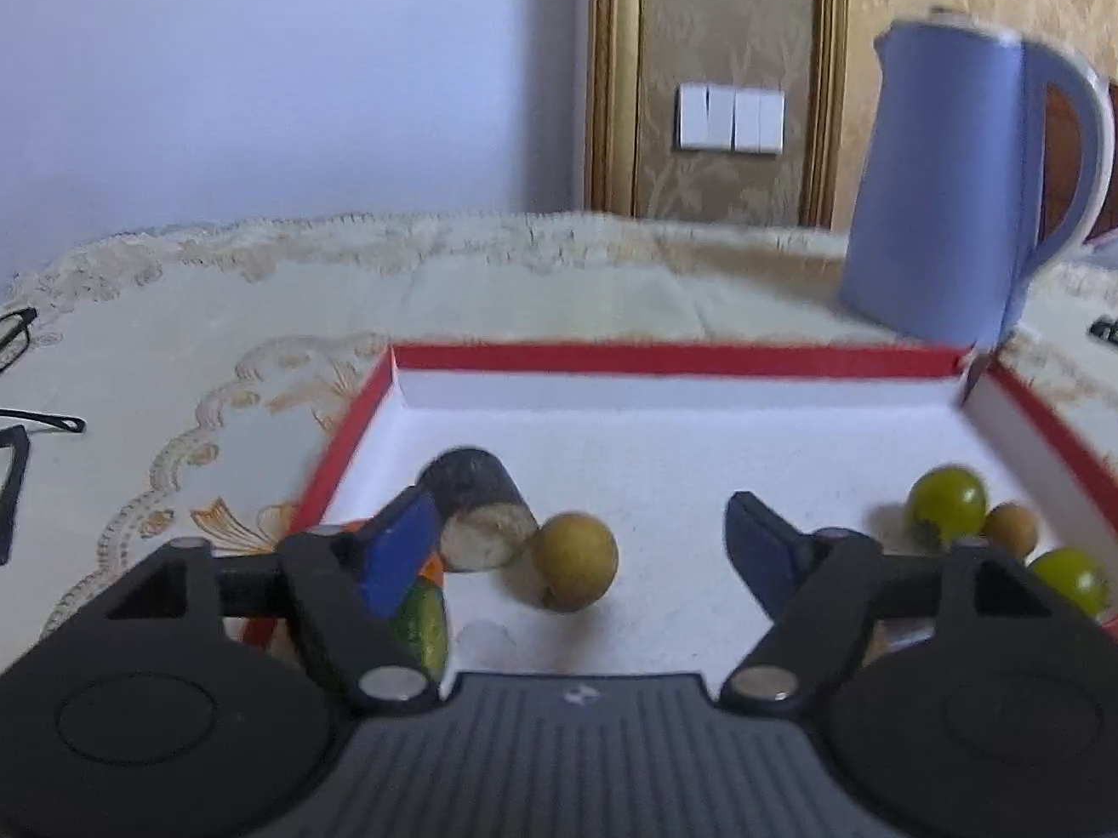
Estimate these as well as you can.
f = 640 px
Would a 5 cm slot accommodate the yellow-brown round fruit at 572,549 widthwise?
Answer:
Yes.
